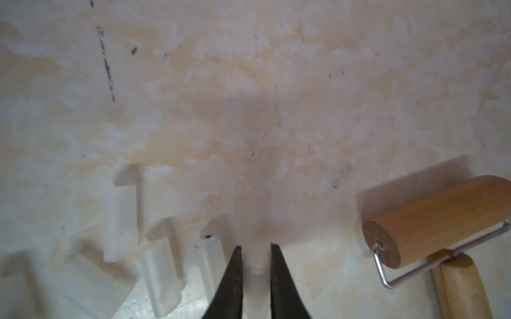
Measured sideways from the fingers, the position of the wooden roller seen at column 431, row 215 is 11.0 centimetres to the right.
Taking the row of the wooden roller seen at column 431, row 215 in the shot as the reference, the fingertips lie below it.
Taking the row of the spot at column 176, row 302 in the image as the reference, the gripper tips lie above it.
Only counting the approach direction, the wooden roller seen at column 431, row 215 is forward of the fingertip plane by 2.4 centimetres.
